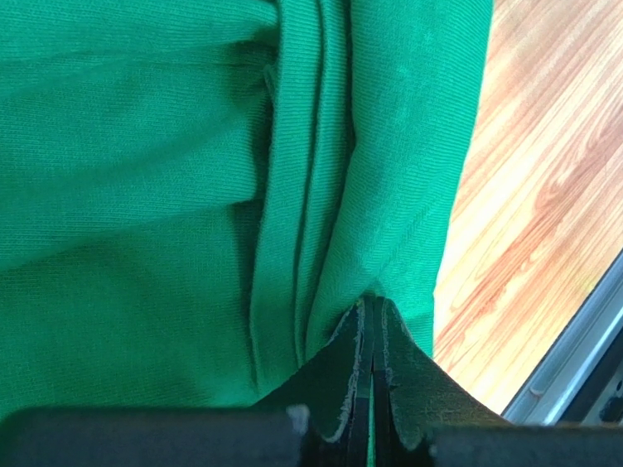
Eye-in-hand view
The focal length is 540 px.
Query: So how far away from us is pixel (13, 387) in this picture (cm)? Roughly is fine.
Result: Approx. 11 centimetres.
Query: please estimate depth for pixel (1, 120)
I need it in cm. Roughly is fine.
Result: Approx. 9 centimetres.
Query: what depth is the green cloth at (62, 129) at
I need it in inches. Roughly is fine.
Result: Approx. 4 inches.
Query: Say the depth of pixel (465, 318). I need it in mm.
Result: Approx. 195 millimetres.
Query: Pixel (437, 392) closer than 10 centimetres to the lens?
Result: Yes.
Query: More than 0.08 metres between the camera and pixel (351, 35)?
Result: Yes.
